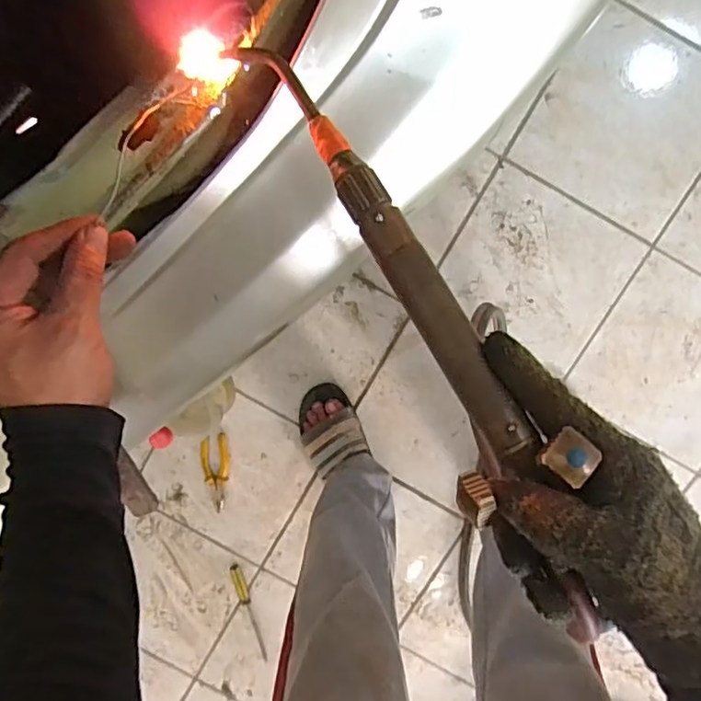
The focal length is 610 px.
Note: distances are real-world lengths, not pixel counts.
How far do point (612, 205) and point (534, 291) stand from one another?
20.7 cm

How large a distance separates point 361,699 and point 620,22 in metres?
1.13

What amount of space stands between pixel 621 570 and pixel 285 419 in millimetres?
961

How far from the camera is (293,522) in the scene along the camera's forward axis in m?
1.23

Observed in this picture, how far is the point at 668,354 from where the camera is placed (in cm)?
112.8

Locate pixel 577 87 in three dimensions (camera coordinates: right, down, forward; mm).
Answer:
(401, -465, 1075)

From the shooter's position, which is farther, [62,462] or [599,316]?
[599,316]

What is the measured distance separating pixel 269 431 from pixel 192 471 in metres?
0.17

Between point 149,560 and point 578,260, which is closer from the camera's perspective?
point 578,260

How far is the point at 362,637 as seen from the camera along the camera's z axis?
69.2 cm

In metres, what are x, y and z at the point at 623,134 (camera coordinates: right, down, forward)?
(0.489, -0.387, 1.089)

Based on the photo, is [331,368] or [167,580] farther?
[167,580]

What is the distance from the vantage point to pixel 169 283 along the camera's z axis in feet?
1.52

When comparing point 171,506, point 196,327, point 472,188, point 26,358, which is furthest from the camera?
point 171,506

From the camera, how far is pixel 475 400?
0.32 m

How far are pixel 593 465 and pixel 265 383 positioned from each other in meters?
0.93

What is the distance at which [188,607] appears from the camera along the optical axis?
4.236 feet

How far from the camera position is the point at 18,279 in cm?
34.1

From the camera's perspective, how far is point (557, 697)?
0.64m

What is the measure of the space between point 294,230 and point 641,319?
880 millimetres

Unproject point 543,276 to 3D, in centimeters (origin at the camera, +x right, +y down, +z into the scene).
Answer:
(35.6, -13.7, 112.3)

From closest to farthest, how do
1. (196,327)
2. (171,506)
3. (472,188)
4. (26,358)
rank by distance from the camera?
(26,358) < (196,327) < (472,188) < (171,506)

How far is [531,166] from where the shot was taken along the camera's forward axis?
109.6 centimetres
